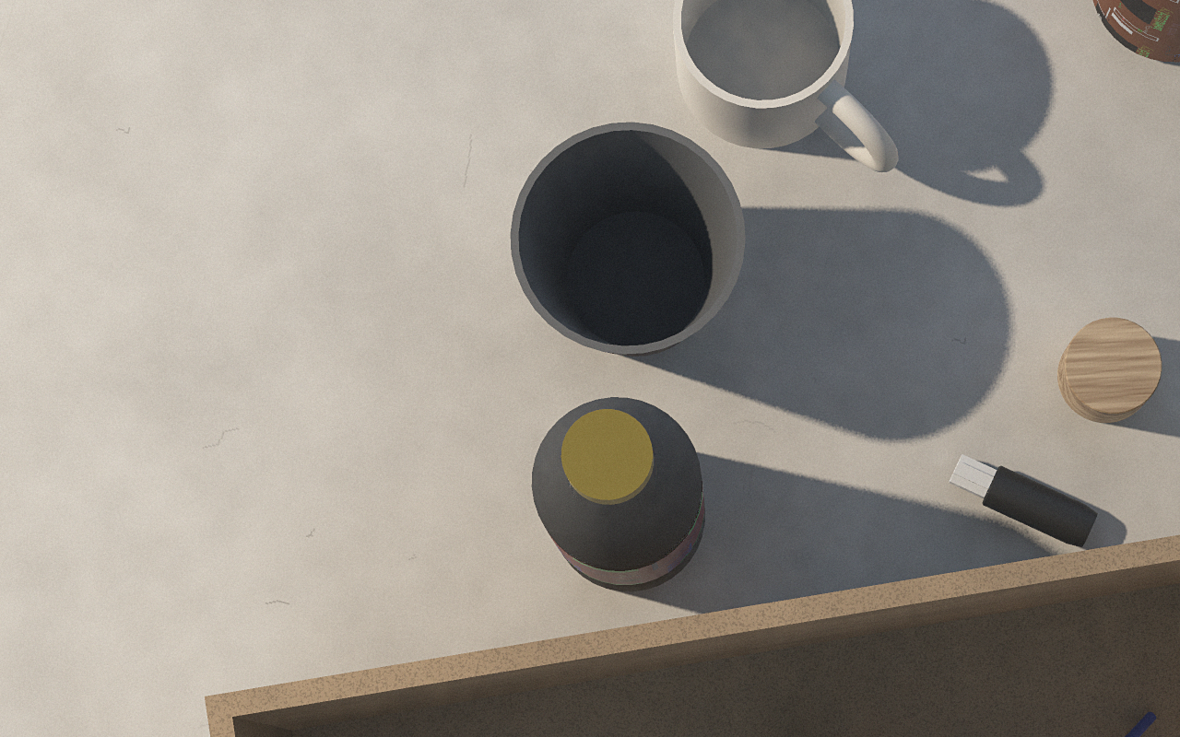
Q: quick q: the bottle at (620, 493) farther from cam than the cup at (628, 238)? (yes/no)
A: no
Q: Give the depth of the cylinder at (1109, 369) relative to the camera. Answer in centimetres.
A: approximately 139 cm
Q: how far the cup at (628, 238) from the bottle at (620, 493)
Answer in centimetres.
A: approximately 26 cm
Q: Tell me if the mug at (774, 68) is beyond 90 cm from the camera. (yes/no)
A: yes
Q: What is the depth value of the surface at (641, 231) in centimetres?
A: approximately 143 cm
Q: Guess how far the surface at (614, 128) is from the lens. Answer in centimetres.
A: approximately 133 cm
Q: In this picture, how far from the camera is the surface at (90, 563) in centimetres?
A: approximately 143 cm
